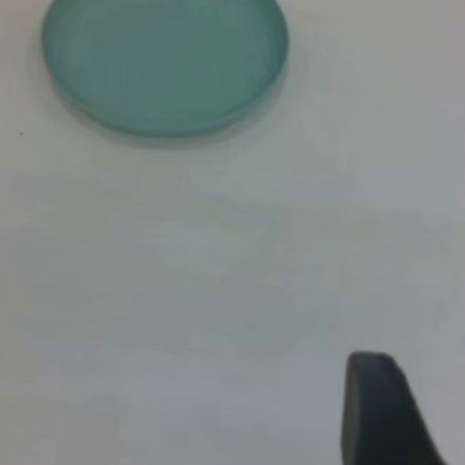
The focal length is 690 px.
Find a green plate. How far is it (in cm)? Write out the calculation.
Position in the image: (166, 44)
Opposite edges: (42, 44), (288, 44)
Span in pixels = 288 - 42 = 246 px
Actual span ≈ 20.1 cm
Depth = focal length * actual span / span in pixels = 690 * 20.1 / 246 = 56.4 cm
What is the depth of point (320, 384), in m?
0.446
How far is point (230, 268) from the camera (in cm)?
48.7
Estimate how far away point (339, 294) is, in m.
0.478
